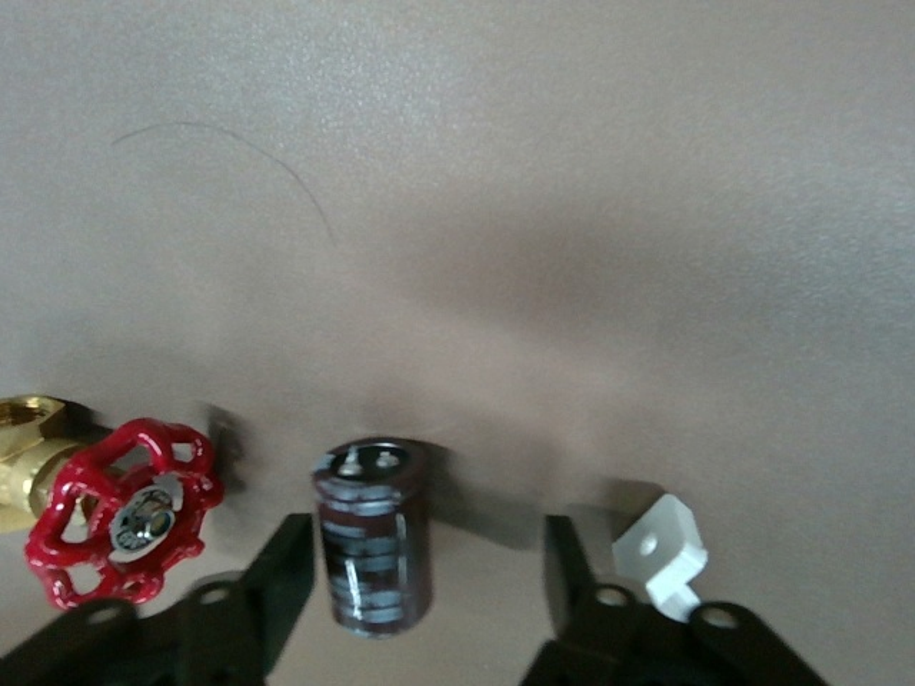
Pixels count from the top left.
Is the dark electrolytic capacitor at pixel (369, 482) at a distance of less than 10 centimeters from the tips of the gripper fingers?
Yes.

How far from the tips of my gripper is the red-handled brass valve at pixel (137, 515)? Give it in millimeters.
79 millimeters.

